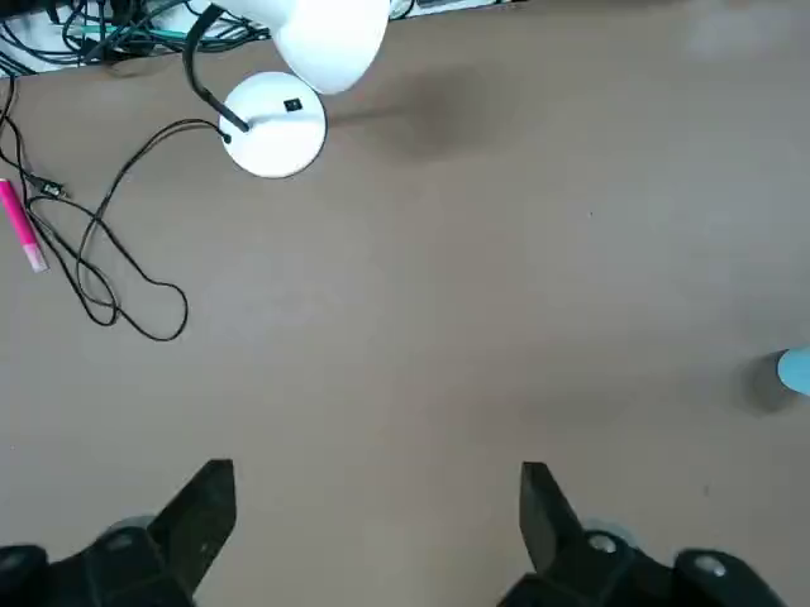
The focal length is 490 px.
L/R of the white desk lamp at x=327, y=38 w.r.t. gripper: left
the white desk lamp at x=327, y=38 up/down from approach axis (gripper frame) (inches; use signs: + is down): -8.9
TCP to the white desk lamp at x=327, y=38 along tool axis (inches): 9.4
